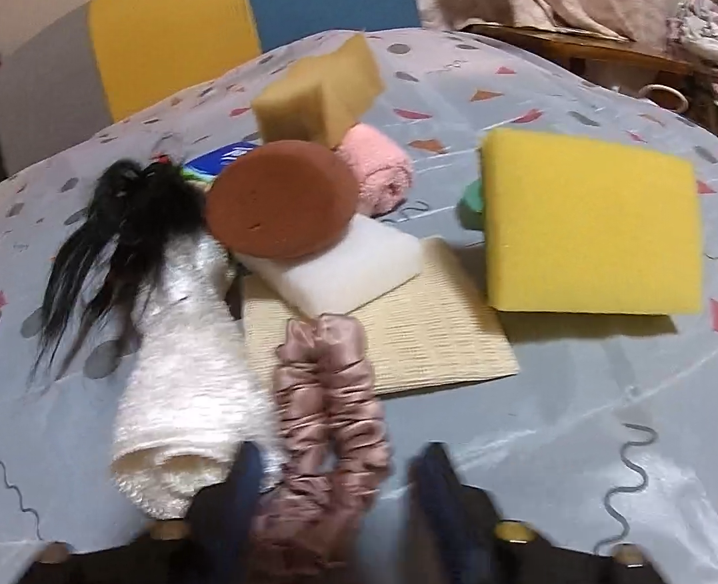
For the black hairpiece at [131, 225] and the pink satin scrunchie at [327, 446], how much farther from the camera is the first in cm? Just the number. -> 4.2
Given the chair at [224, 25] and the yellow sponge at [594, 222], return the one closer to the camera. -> yellow sponge
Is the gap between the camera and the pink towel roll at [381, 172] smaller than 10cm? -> No
